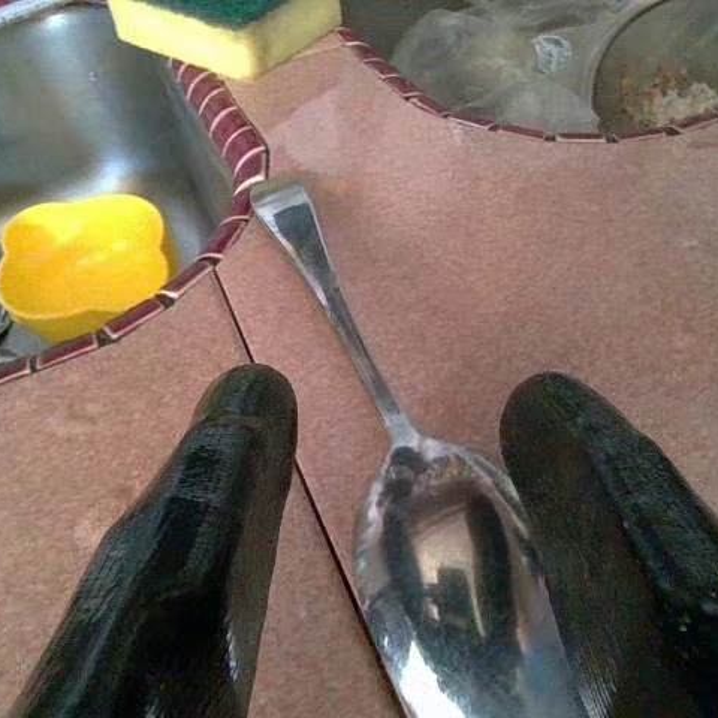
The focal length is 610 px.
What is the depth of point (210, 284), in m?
0.192
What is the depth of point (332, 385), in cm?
16.3
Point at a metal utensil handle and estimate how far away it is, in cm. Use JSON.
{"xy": [283, 208], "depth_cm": 20.6}
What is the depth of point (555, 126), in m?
0.420
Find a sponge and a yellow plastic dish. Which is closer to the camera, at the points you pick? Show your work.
Sponge: at (237, 38), depth ≈ 26.4 cm
Yellow plastic dish: at (80, 261), depth ≈ 39.4 cm
Comparison: 26.4 < 39.4
Answer: sponge
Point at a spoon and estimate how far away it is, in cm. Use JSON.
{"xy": [419, 519], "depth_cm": 12.8}
